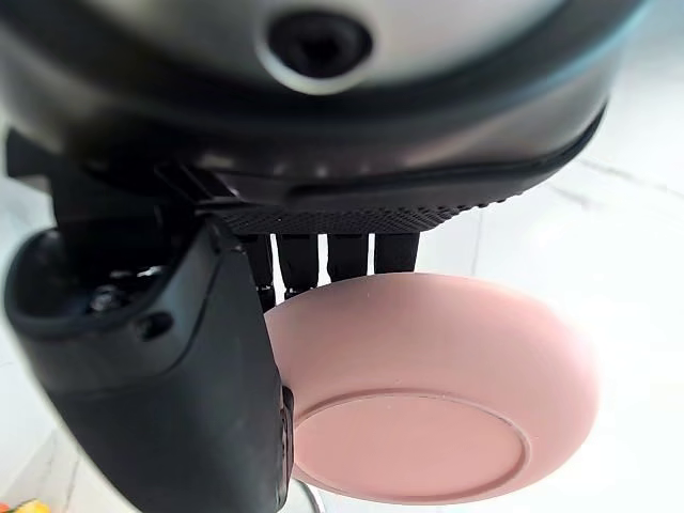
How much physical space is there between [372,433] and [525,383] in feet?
0.195

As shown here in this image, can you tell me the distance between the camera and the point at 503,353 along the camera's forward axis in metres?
0.104

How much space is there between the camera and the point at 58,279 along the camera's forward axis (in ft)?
0.169

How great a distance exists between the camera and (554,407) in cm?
11.3

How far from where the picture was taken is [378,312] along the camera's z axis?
103mm

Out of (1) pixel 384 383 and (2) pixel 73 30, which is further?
(1) pixel 384 383

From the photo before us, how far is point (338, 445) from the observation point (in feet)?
0.431

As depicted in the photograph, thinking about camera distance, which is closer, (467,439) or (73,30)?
(73,30)

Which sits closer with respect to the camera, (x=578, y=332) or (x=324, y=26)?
(x=324, y=26)

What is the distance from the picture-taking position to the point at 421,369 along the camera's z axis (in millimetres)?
105

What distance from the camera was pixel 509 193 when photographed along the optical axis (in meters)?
0.061

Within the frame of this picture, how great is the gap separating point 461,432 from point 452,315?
0.055m

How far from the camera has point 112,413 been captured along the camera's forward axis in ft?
0.166

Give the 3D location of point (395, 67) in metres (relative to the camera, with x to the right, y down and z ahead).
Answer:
(0.007, -0.027, 0.044)

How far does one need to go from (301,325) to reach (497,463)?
0.104 meters

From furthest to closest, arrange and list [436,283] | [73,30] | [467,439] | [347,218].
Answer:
1. [467,439]
2. [436,283]
3. [347,218]
4. [73,30]

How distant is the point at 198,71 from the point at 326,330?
0.078 meters

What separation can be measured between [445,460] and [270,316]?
98 mm

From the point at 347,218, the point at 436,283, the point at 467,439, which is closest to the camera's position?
the point at 347,218

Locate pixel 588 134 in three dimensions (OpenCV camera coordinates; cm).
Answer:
(4.6, -2.5, 5.9)

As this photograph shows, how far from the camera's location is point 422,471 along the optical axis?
0.468ft

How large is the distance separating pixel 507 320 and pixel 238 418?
0.083 meters

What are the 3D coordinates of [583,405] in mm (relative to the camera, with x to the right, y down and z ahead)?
(86, 49, 114)
